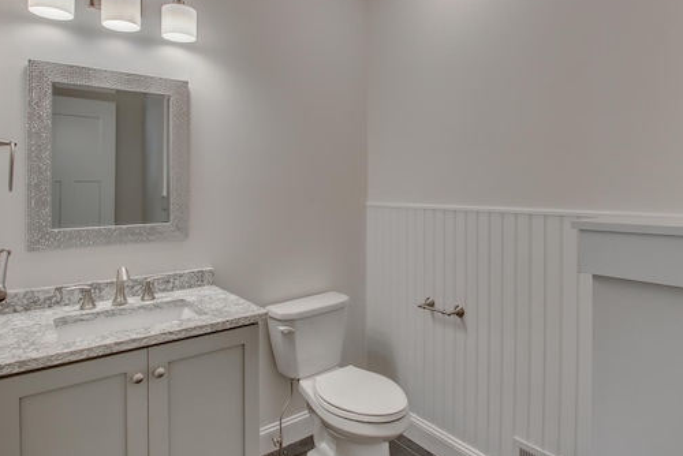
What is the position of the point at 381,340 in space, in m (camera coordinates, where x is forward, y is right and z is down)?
(2.51, 0.24, 0.65)

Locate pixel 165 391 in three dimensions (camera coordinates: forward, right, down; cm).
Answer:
(142, -56, 52)

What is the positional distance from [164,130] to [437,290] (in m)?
1.47

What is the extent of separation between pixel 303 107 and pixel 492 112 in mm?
965

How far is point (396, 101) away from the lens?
7.69 feet

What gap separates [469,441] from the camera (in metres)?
2.03

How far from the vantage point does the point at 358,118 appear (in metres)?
2.51

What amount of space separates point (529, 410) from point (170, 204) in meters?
1.74

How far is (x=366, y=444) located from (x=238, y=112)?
1.56 metres

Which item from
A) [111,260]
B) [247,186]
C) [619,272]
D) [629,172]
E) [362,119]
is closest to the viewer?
[619,272]

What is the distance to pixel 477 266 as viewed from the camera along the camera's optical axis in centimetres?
195

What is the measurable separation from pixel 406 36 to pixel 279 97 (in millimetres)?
760

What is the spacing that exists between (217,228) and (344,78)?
112 cm

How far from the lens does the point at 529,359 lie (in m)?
1.76

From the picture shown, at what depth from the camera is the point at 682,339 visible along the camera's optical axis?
0.70 m

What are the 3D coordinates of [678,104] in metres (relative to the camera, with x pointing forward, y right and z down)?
(1.34, 1.08, -0.40)

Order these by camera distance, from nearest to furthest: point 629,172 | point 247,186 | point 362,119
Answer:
1. point 629,172
2. point 247,186
3. point 362,119

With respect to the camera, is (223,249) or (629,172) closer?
(629,172)

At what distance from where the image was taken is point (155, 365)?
1.39 m

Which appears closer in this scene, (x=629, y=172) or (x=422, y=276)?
(x=629, y=172)

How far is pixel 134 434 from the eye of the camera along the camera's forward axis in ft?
4.49

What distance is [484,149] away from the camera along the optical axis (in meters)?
1.92

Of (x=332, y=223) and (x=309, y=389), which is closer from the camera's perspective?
(x=309, y=389)
